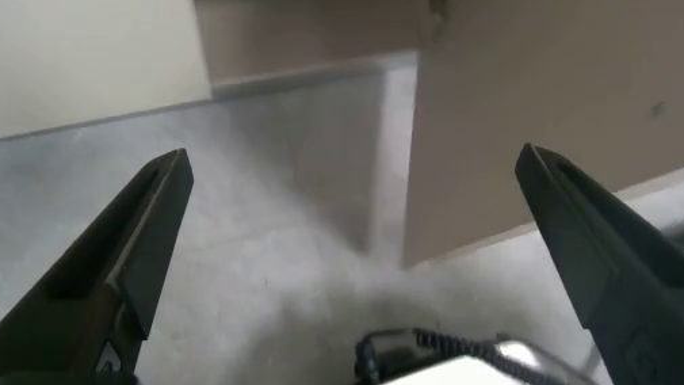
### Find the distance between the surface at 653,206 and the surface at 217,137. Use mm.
839

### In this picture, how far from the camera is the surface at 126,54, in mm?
481

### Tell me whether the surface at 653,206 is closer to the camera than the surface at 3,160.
no

